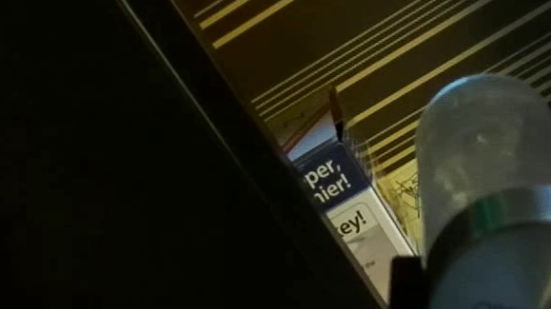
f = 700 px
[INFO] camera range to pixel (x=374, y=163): 47 centimetres
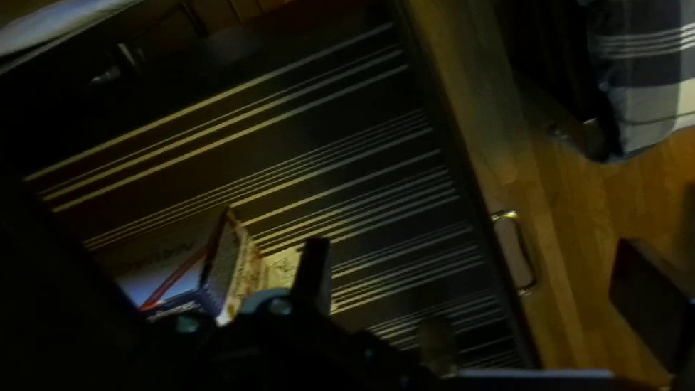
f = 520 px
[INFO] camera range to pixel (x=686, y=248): 188 centimetres
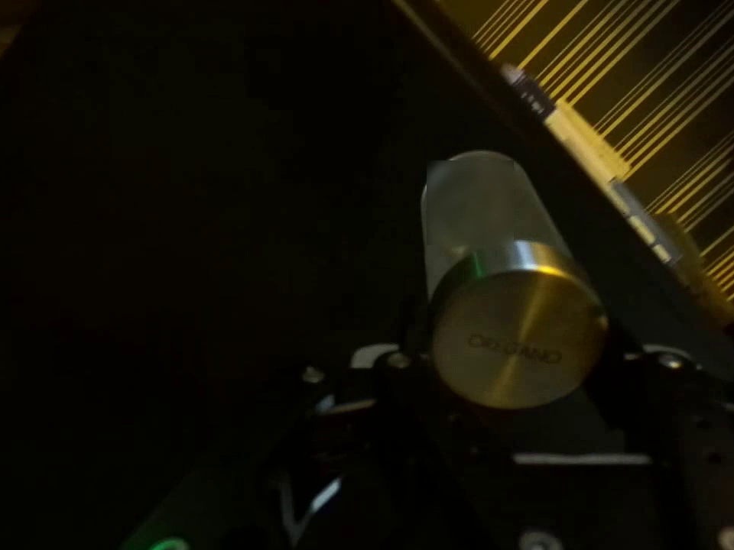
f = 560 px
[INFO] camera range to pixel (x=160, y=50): 27 centimetres
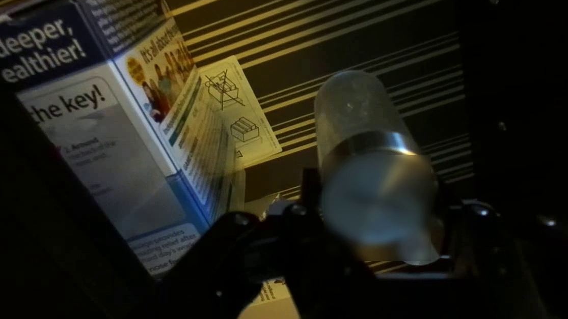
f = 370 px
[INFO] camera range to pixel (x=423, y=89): 33 centimetres
